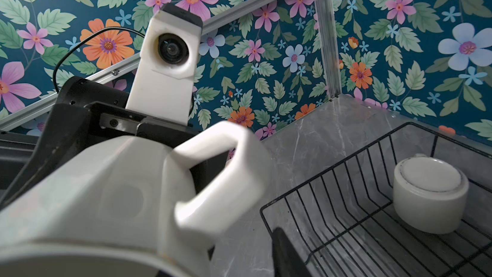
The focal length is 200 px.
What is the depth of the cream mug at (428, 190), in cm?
30.4
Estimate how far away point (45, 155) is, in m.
0.099
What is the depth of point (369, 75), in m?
0.633
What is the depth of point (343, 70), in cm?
71.9
